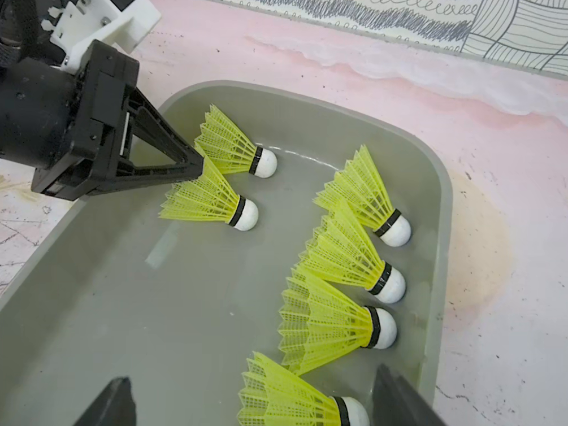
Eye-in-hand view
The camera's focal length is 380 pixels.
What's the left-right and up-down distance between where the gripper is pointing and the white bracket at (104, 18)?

Left by 10.2 centimeters; up by 6.4 centimeters

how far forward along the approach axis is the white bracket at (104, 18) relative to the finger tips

Roughly 21.3 centimeters

